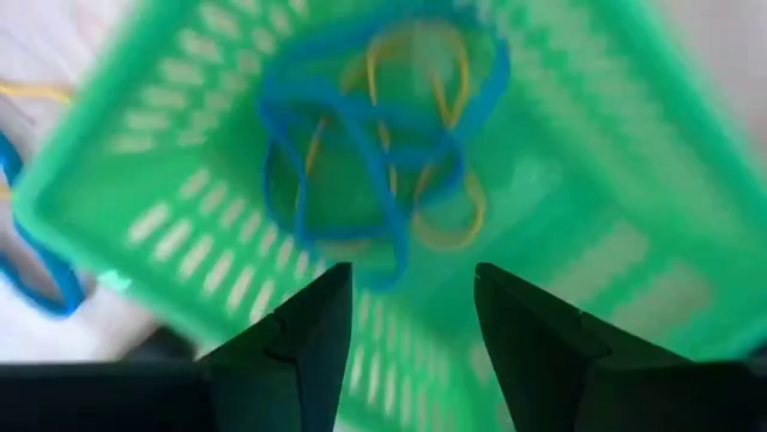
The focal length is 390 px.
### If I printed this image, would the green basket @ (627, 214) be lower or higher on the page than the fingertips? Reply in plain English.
The green basket @ (627, 214) is higher in the image.

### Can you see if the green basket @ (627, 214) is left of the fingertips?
no

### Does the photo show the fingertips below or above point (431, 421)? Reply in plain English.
In the photo, the fingertips are above point (431, 421).

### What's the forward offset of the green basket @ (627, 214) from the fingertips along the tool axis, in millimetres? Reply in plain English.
The approach depth from the fingertips to the green basket @ (627, 214) is about 32 mm.

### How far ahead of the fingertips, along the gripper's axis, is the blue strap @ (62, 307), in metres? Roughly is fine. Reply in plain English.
The forward distance from the fingertips along the gripper's axis to the blue strap @ (62, 307) is 0.03 m.

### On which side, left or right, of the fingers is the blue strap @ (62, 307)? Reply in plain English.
With the gripper as reference, the blue strap @ (62, 307) sits to the left.

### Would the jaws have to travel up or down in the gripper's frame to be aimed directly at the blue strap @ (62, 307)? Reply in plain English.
For pointing at the blue strap @ (62, 307), the required vertical shift in the end effector's frame is down.

